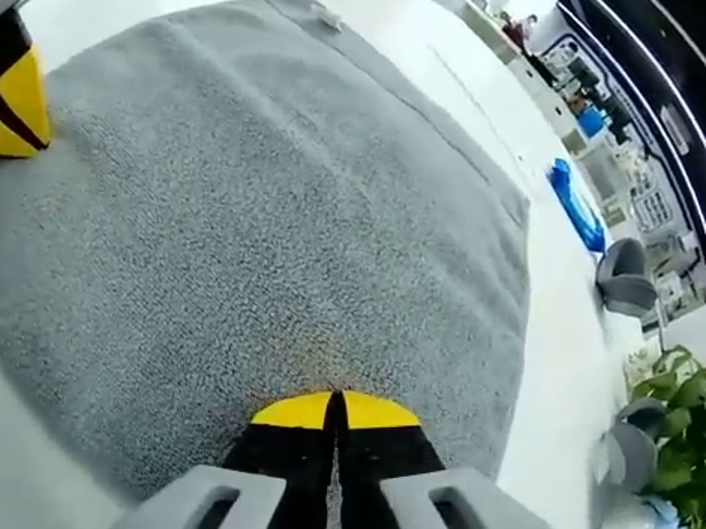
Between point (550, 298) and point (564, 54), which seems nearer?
point (550, 298)

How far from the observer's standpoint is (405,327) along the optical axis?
153 mm

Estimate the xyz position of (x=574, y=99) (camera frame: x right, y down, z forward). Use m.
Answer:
(2.479, -1.737, 2.462)

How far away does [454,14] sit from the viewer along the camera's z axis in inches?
86.19

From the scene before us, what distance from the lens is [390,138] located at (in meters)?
0.208

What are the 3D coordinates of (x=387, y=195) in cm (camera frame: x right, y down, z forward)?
(2.1, -4.0, 18.2)

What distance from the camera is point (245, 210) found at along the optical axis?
12.8 centimetres

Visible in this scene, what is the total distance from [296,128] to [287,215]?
0.059m

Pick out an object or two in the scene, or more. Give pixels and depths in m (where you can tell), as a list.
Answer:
- towel [249,203]: 0.130 m
- potted plant [691,412]
- small label [329,17]: 0.237 m

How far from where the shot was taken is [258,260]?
0.124 m

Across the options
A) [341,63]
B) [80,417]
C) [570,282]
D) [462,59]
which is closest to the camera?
[80,417]

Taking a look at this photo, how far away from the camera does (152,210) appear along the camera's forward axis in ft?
0.344

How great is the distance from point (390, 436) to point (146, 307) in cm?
9.0

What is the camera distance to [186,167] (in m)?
0.119

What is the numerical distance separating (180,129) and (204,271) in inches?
2.82

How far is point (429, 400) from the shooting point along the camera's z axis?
0.476ft

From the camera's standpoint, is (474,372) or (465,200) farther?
(465,200)

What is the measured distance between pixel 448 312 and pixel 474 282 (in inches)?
1.46
